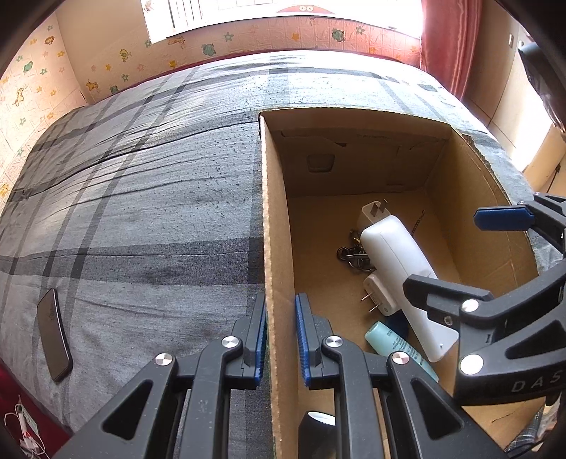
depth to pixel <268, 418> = 141 millimeters
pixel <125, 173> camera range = 323 millimeters
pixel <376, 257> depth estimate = 166 millimeters
